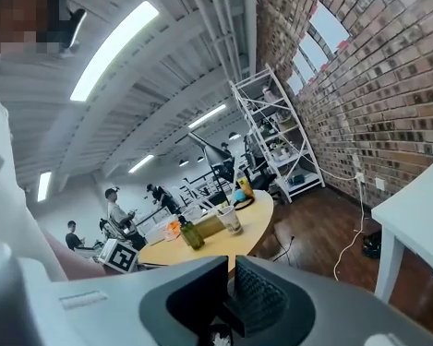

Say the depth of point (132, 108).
9.4 feet.

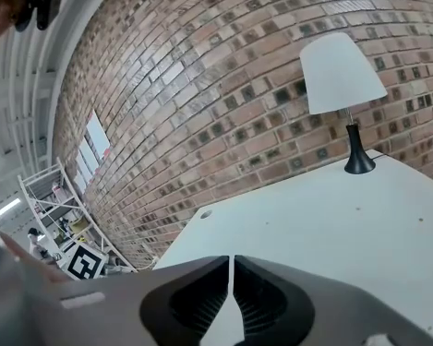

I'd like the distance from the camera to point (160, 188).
2.6 feet.

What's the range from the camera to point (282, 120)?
1.5 feet.

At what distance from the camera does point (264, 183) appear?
1.8 feet.

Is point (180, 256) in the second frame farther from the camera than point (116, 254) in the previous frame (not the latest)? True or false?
True.

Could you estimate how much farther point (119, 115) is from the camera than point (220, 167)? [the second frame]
0.4 feet.

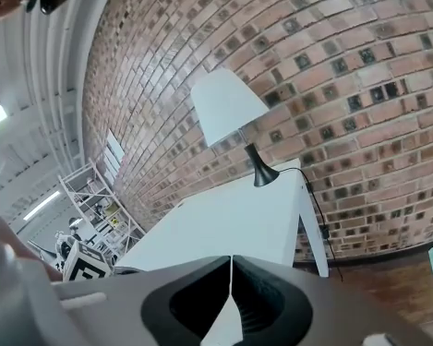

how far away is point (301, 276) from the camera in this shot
0.2 feet.

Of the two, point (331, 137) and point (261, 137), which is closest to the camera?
Point (331, 137).

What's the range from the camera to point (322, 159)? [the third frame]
1.4 feet.

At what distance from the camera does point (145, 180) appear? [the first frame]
13.9 feet.

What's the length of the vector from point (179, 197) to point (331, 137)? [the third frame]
3.2 feet.

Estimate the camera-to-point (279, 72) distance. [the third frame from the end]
5.1 feet.

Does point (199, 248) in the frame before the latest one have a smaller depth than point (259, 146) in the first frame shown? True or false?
True.

